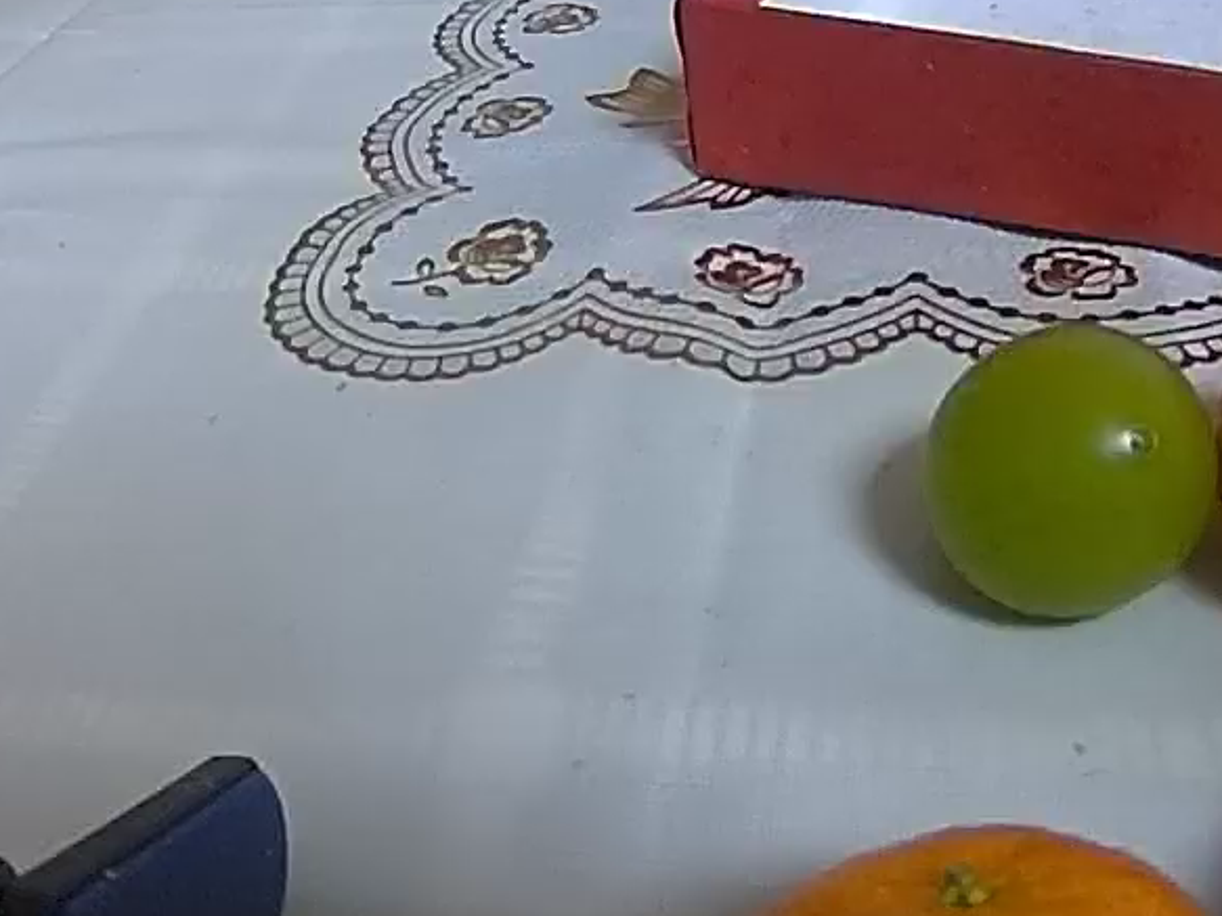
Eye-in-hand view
1. Based on the photo, is the green fruit at (1072, 458) too wide to grip with fingers that open to 3 inches?
(A) Yes
(B) No
B
2. To sit in the horizontal centre of the image, should the green fruit at (1072, 458) move right or left?
(A) left
(B) right
A
